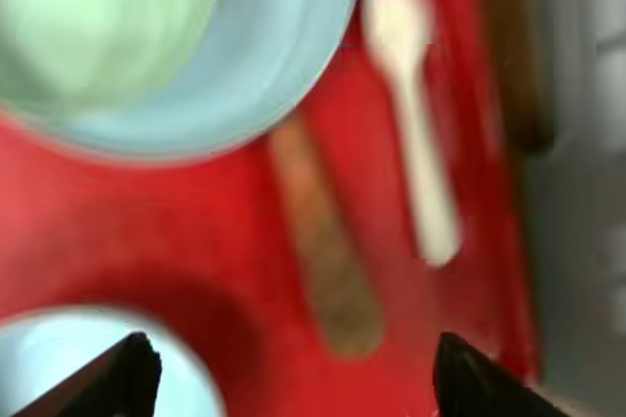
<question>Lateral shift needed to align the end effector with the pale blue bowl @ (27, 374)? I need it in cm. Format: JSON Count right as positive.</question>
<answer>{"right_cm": -12.4}</answer>
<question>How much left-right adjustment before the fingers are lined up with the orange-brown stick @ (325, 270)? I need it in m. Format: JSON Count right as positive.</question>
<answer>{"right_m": 0.014}</answer>
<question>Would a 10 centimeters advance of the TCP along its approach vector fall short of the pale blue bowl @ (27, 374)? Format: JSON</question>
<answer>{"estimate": false}</answer>
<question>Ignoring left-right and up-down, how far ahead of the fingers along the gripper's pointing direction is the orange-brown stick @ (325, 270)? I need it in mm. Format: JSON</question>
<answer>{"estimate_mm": 107}</answer>
